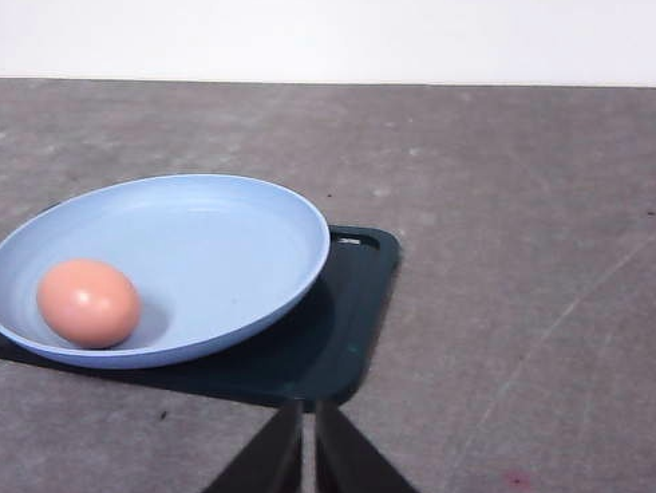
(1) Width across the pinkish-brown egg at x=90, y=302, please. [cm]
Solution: around 5.3 cm
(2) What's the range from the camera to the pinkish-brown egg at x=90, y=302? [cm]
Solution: around 29.8 cm
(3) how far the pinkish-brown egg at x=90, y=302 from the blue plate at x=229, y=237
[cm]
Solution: around 12.8 cm
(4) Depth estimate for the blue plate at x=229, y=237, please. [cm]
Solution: around 40.8 cm
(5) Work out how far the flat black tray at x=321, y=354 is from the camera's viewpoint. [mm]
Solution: around 312 mm
